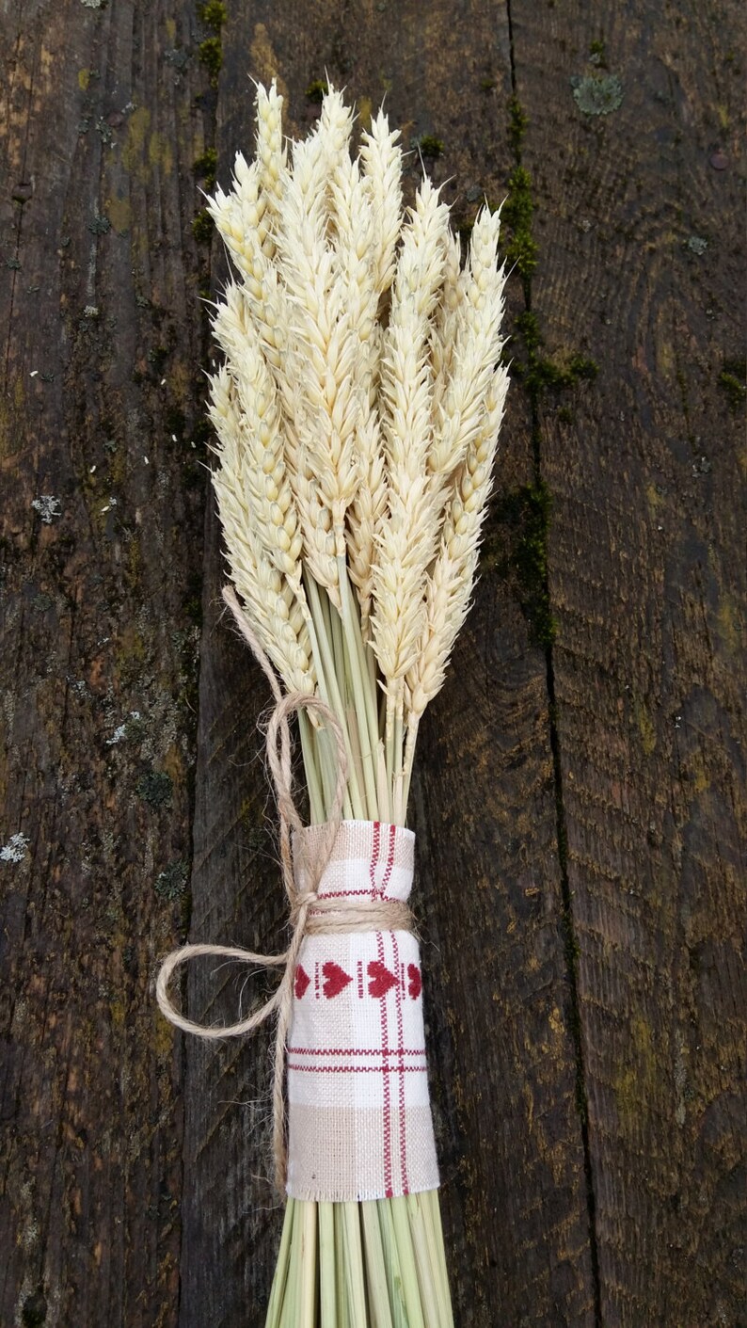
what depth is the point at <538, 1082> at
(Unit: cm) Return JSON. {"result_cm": 37.5}
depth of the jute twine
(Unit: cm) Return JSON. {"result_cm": 34.8}
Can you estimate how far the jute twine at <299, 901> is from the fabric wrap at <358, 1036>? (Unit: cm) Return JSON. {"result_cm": 3.9}
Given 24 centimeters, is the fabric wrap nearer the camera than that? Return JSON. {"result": false}
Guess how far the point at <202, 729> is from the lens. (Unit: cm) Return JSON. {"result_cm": 39.8}
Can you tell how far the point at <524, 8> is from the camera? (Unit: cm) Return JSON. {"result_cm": 44.7}
